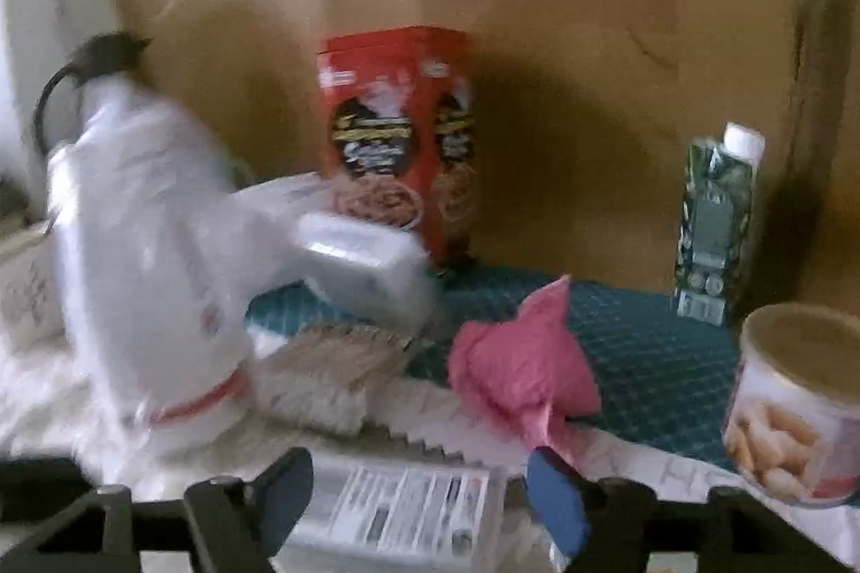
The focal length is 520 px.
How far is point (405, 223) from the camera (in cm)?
35.3
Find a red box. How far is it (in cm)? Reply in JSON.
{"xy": [398, 139], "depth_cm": 32.7}
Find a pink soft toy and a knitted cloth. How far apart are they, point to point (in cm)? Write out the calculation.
Pink soft toy: pixel (523, 368), depth ≈ 20.3 cm
Knitted cloth: pixel (328, 379), depth ≈ 24.1 cm
Difference across the image ≈ 8.4 cm
Depth difference = 24.1 - 20.3 = 3.8 cm
Distance = sqrt(difference across the image^2 + depth difference^2) = sqrt(8.4^2 + 3.8^2) = 9.2 cm
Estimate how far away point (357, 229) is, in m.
0.294
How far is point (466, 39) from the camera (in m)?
0.338
